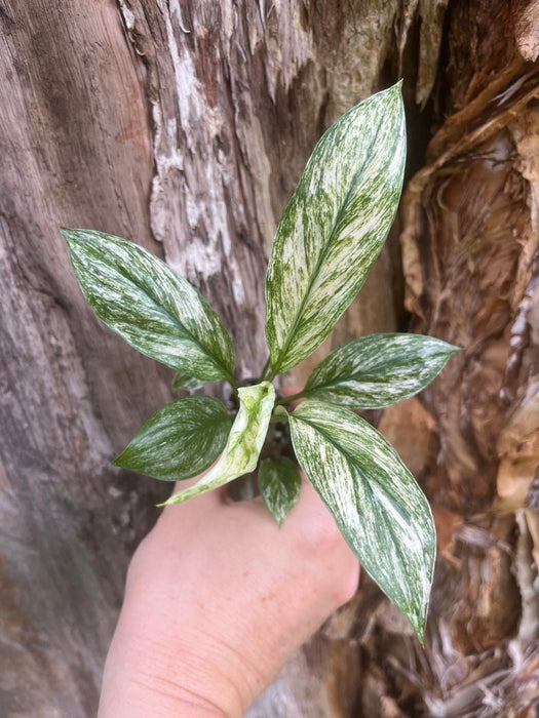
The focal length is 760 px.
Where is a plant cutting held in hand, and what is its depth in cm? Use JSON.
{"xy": [293, 333], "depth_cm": 29.3}
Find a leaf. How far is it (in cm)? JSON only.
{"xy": [334, 226], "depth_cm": 26.4}
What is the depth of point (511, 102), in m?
0.325
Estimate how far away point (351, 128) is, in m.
0.252
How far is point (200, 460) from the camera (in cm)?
31.1
